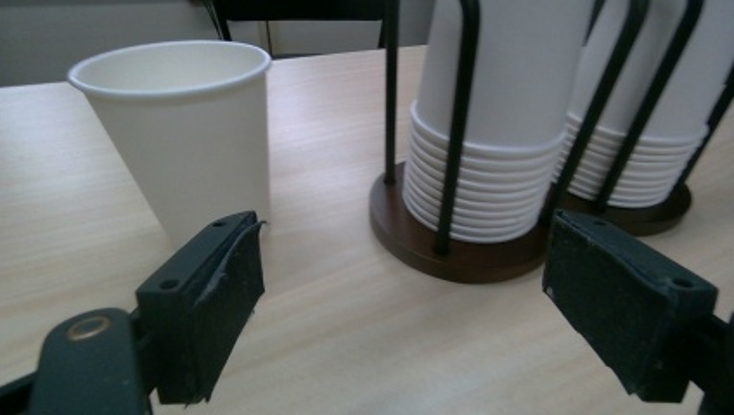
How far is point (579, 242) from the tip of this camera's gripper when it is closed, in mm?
48

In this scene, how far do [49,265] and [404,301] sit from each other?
176 mm

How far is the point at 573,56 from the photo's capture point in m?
0.148

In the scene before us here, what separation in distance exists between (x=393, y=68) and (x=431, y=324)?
4.96 inches

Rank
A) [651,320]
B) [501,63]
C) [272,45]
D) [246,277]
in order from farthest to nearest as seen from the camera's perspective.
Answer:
[272,45] → [501,63] → [246,277] → [651,320]

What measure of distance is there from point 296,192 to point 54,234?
0.134 meters

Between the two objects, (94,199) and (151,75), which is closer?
(151,75)

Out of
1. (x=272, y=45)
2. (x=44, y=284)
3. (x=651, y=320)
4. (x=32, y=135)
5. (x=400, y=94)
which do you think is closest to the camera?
(x=651, y=320)

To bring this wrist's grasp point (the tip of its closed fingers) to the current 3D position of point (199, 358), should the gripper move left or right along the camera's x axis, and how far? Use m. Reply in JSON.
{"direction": "left", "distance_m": 0.039}

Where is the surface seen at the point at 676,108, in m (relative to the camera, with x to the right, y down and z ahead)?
(0.152, -0.049, 0.183)

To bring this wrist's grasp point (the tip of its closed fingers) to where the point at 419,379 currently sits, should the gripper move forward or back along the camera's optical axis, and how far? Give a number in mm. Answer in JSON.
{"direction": "forward", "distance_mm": 30}

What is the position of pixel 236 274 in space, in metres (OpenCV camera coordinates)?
(-0.028, 0.014, 0.080)

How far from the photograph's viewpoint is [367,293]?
0.177 m

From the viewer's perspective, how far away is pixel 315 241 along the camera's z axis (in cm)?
20.5

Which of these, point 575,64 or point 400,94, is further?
point 400,94

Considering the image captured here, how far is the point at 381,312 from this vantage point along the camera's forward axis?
168 mm

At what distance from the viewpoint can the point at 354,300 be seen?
173 millimetres

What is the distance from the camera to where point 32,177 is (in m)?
0.249

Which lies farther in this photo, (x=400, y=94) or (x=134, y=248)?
(x=400, y=94)

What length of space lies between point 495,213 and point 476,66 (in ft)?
0.229

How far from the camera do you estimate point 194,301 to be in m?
0.065

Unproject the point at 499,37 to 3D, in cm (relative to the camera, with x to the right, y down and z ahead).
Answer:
(4.8, -6.3, 13.7)

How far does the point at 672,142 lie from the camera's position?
0.627ft

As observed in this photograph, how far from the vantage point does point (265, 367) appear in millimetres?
146

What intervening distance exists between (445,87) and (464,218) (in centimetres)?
6.2

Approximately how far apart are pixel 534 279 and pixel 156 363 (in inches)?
6.70

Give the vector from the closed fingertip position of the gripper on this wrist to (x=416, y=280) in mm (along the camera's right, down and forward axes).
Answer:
(14, 28, 70)
